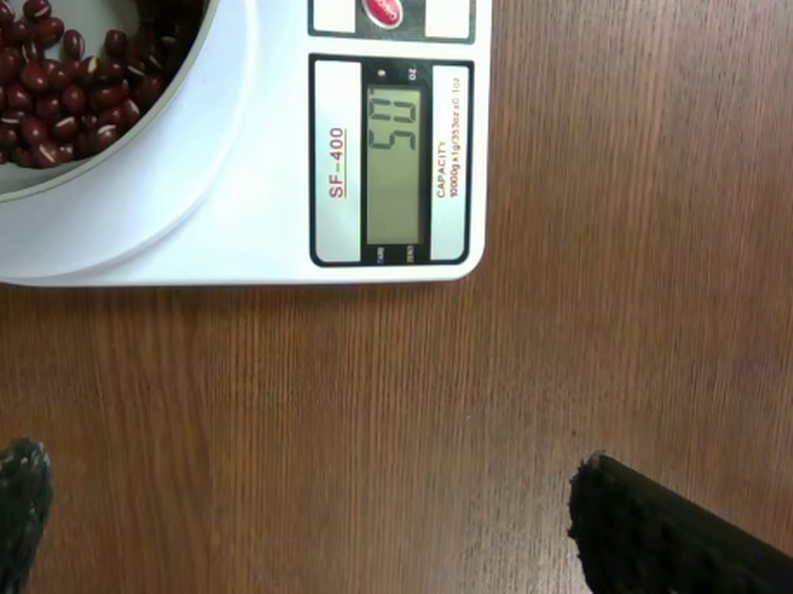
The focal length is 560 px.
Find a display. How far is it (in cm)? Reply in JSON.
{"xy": [395, 116], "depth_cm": 18.7}
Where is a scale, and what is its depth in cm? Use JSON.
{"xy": [298, 177], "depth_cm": 18.4}
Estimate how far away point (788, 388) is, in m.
0.228
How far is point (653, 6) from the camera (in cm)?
20.6
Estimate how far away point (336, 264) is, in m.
0.189
